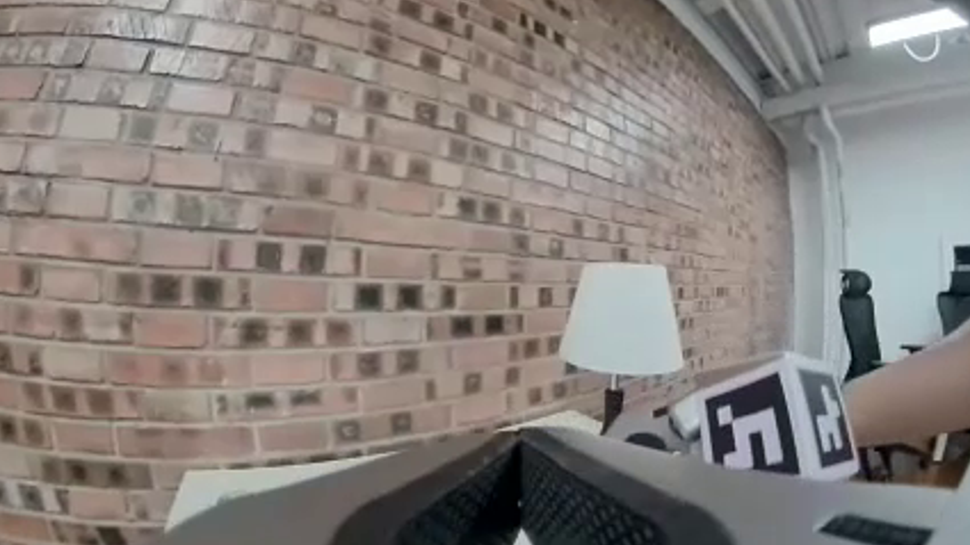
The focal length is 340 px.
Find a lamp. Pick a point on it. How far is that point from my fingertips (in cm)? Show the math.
Where the fingertips would meet: at (519, 417), depth ~ 11.0 cm
Lamp: at (624, 315), depth ~ 51.6 cm
Ahead = object depth - fingertip depth = 51.6 - 11.0 = 40.6 cm
Right of the fingertips ~ 19.2 cm
Down from the fingertips ~ 3.4 cm
Total distance = sqrt(ahead**2 + right**2 + down**2) = sqrt(40.6**2 + 19.2**2 + 3.4**2) = 45.0 cm
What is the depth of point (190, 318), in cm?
40.9
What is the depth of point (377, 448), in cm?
55.8
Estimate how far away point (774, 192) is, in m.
2.015
